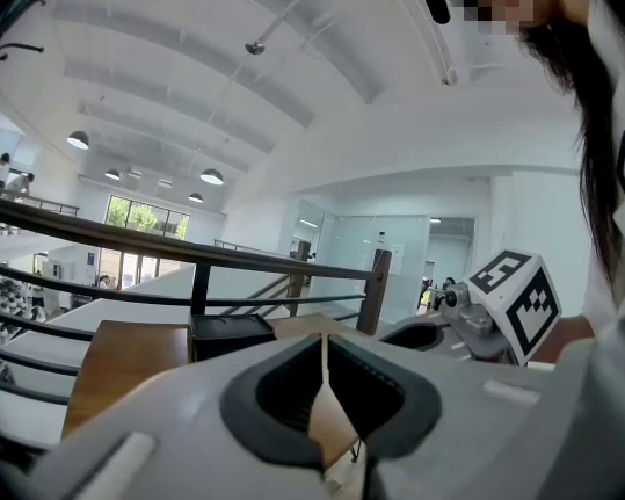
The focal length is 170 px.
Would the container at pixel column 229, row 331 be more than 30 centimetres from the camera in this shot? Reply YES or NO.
YES.
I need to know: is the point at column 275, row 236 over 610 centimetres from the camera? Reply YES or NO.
NO.
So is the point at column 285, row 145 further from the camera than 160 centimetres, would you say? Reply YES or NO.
YES.
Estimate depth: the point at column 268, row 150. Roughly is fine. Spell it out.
Four hundred fifteen centimetres.
